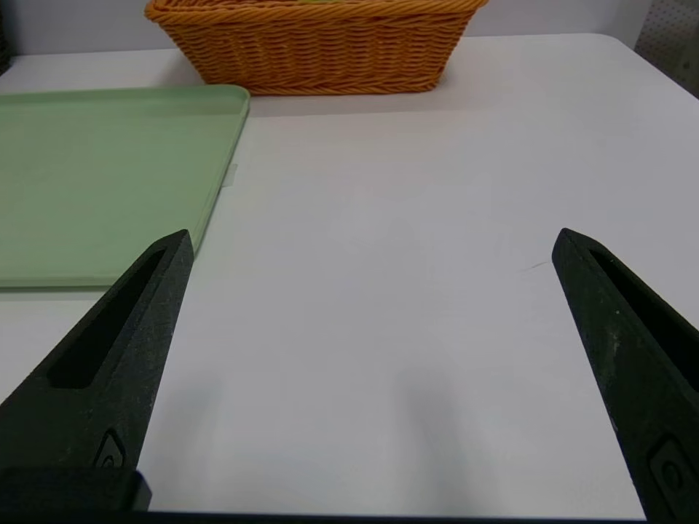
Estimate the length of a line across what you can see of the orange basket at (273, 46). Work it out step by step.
Real span ≈ 24.2 cm
Edge pixels: (179, 47), (453, 47)
Apparent span = 453 - 179 = 274 px
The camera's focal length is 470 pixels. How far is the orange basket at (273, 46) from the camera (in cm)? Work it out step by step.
Distance = focal length · real span / apparent span = 470 · 24.2 / 274 = 41.5 cm
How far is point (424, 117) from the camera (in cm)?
40.9
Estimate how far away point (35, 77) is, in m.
0.535
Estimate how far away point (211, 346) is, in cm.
23.5
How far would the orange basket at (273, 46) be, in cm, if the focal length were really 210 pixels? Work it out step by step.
Distance = focal length · real span / apparent span = 210 · 24.2 / 274 = 18.5 cm
